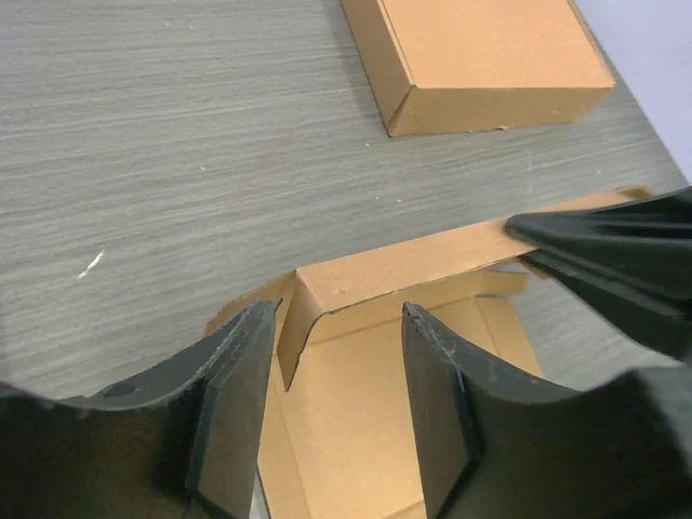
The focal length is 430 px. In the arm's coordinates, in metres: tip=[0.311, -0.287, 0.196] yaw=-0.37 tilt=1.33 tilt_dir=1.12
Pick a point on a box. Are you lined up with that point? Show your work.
Box: pixel (452, 65)
Spot straight below the gripper: (329, 322)
Gap right in the picture ~ 0.139 m
Gap up in the picture ~ 0.282 m
Picture right, in the arm's axes = (cos(yaw), sin(yaw)) = (cos(-0.37), sin(-0.37)) = (0.932, -0.362)
Picture up, in the arm's axes = (-sin(yaw), cos(yaw)) = (0.362, 0.932)
Move = gap right * picture right + gap up * picture up = 0.139 * (0.932, -0.362) + 0.282 * (0.362, 0.932) = (0.232, 0.213) m
New position = tip + move = (0.311, -0.287) + (0.232, 0.213) = (0.543, -0.074) m
Distance to move = sqrt(0.232**2 + 0.213**2) = 0.315 m
Lined up (within 0.02 m)? 0.315 >= 0.02, so no
